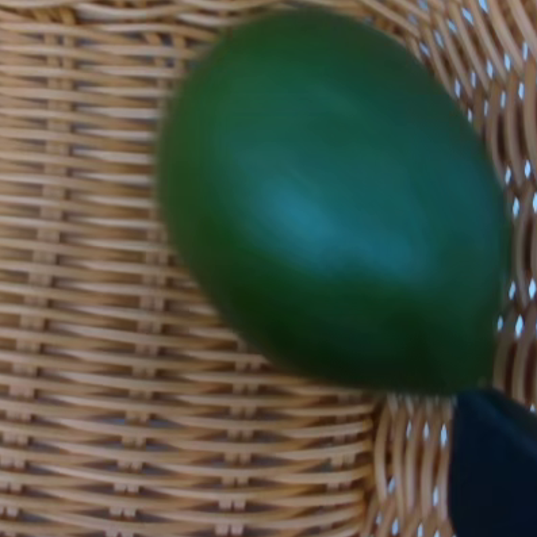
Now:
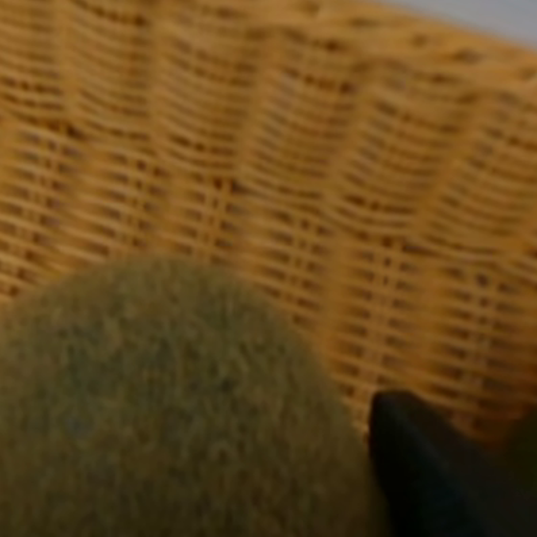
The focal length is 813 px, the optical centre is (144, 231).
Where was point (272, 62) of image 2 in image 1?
out of view
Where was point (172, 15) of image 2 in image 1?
out of view
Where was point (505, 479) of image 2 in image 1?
on the gripper
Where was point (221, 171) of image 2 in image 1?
out of view
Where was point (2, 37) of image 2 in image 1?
out of view
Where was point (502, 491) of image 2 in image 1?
on the gripper
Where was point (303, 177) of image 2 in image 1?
out of view
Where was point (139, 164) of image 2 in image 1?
out of view
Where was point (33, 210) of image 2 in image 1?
out of view
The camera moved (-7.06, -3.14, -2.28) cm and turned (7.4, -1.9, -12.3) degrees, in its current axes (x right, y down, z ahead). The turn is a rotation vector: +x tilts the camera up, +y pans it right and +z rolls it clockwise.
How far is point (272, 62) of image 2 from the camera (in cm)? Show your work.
In image 1: out of view, so can't triangulate
Depth ≈ 18.8 cm
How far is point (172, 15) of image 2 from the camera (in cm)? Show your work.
In image 1: out of view, so can't triangulate
Depth ≈ 18.4 cm
